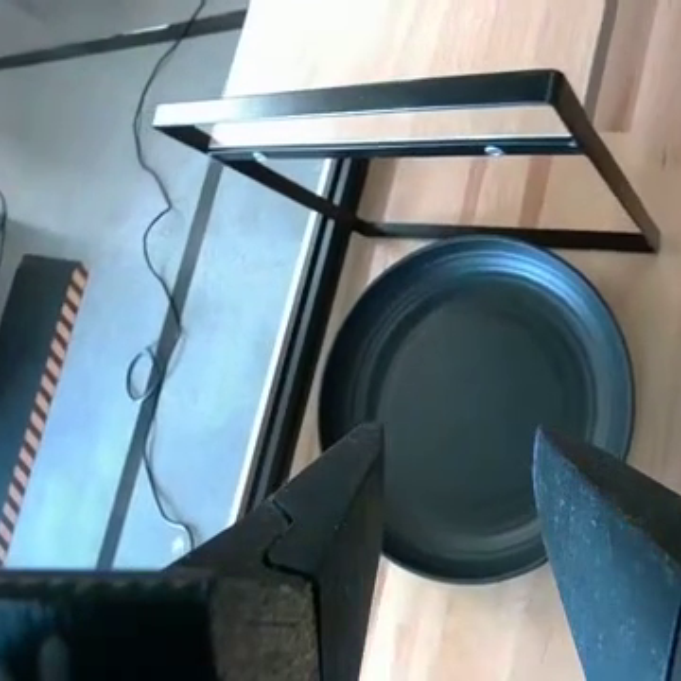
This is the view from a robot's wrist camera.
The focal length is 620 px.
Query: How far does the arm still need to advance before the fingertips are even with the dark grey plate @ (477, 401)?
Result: 23.7 cm
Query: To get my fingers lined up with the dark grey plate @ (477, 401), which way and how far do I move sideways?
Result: right 2.8 cm
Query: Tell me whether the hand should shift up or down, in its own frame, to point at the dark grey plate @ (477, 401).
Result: down
